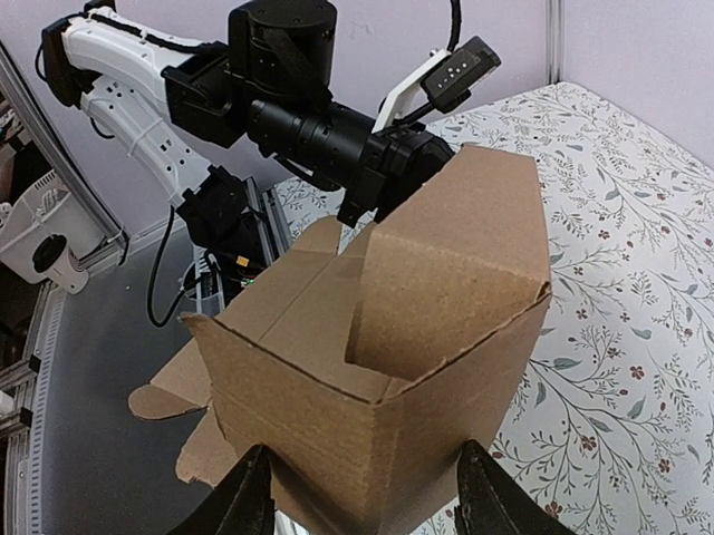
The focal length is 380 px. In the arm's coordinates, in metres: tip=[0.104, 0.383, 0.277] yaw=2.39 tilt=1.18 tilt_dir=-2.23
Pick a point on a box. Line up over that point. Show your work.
Box: pixel (435, 300)
Spot straight below the gripper: (363, 461)
Gap right in the picture ≈ 0.024 m
Gap up in the picture ≈ 0.034 m
Picture right, in the arm's axes = (cos(yaw), sin(yaw)) = (cos(2.39), sin(2.39)) = (-0.731, 0.683)
Picture up, in the arm's axes = (-sin(yaw), cos(yaw)) = (-0.683, -0.731)
Move = gap right * picture right + gap up * picture up = 0.024 * (-0.731, 0.683) + 0.034 * (-0.683, -0.731) = (-0.041, -0.008) m
Goal = tip + move = (0.104, 0.383) + (-0.041, -0.008) = (0.063, 0.375) m
Distance to move = sqrt((-0.041)^2 + (-0.008)^2) = 0.042 m
Lined up already (within 0.02 m)? 0.042 >= 0.02, so no
